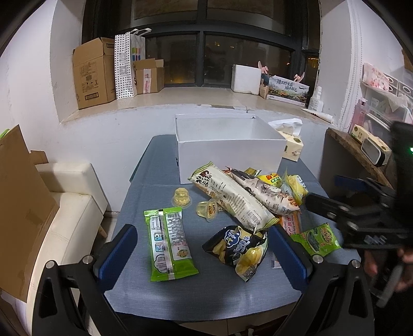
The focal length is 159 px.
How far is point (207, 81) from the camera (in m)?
0.98
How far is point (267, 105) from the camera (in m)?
0.67
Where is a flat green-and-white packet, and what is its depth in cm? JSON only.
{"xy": [169, 243], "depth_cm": 26.0}
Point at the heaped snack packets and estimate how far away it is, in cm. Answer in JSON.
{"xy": [245, 196], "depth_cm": 27.8}
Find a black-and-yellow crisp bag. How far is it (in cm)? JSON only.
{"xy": [240, 249], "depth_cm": 22.8}
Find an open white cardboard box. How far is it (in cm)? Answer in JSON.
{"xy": [227, 155], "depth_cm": 36.8}
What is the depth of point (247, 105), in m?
0.61
